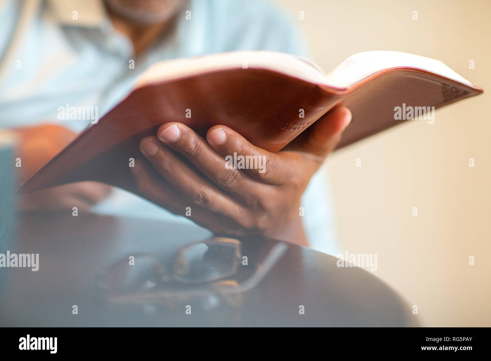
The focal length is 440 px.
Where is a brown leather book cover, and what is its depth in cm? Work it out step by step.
Location: (242, 110)
Opposite edges: (22, 186), (479, 90)
Span in pixels = sqrt((479 - 22)^2 + (186 - 90)^2) = 467 px
Physical span: about 29.7 cm
Distance = focal length * physical span / span in pixels = 440 * 29.7 / 467 = 28.0 cm
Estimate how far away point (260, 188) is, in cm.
34.8
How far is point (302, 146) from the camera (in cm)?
36.2
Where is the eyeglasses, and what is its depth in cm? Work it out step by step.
Location: (186, 274)
Opposite edges: (98, 286), (284, 252)
Span in pixels = sqrt((284 - 98)^2 + (286 - 252)^2) = 189 px
Physical span: about 12.7 cm
Distance = focal length * physical span / span in pixels = 440 * 12.7 / 189 = 29.6 cm
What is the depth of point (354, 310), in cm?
26.6
